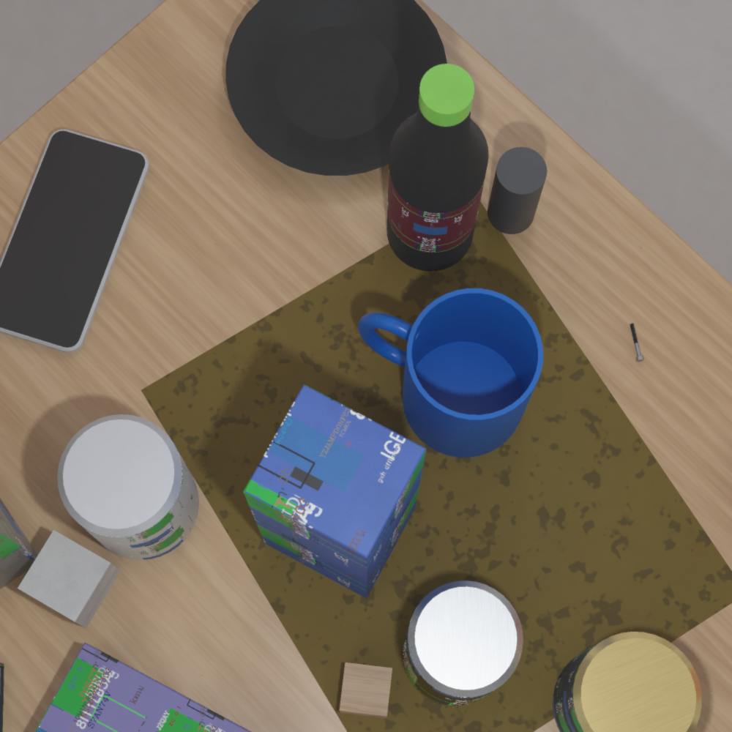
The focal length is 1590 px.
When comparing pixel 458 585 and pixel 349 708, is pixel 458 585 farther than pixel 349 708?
No

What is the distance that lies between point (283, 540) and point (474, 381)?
0.601 ft

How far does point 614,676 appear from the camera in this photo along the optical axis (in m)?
0.909

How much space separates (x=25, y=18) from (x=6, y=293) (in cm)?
98.1

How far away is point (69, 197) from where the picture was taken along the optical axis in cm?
109.1

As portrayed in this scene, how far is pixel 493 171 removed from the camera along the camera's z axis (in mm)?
1105

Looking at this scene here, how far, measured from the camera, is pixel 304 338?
1.074m

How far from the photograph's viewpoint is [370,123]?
3.641 feet

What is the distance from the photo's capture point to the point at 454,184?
0.943 metres

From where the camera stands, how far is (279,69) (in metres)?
1.120

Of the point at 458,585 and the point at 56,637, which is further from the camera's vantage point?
the point at 56,637

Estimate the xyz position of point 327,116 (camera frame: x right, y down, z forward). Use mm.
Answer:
(-27, -175, 1111)

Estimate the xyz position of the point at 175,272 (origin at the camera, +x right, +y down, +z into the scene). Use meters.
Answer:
(-0.131, -0.064, 1.086)

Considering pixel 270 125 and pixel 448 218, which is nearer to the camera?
pixel 448 218

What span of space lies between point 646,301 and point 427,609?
11.70 inches

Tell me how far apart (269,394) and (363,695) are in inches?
8.33

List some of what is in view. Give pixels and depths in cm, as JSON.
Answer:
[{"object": "bolt", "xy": [636, 344], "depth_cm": 107.0}]

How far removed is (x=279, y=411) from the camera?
1062 mm
